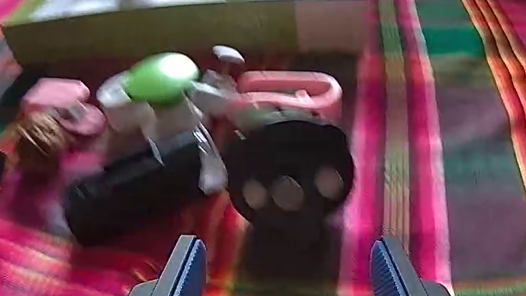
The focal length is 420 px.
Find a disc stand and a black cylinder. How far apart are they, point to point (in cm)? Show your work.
Disc stand: pixel (290, 171), depth ~ 14.6 cm
Black cylinder: pixel (144, 188), depth ~ 15.1 cm
Offset across the image ~ 5.5 cm
Depth offset = 15.1 - 14.6 = 0.5 cm
Total distance = sqrt(offset across the image**2 + depth offset**2) = sqrt(5.5**2 + 0.5**2) = 5.5 cm
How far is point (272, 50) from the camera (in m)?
0.233
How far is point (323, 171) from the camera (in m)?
0.146
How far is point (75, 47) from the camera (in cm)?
24.2
